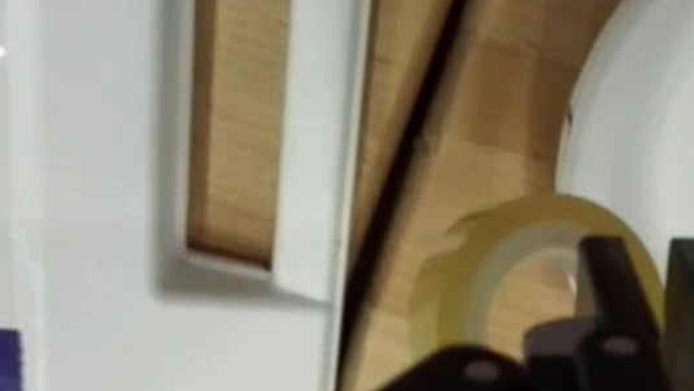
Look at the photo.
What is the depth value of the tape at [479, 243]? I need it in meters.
Maybe 0.175 m.
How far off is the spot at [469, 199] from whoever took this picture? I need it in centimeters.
Somewhere near 24.3 cm.
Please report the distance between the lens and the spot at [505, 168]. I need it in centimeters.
Maybe 24.0 cm.
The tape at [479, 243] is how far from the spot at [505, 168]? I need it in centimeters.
They're about 6.8 cm apart.
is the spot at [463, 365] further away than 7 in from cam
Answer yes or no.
no
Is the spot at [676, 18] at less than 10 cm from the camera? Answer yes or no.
no
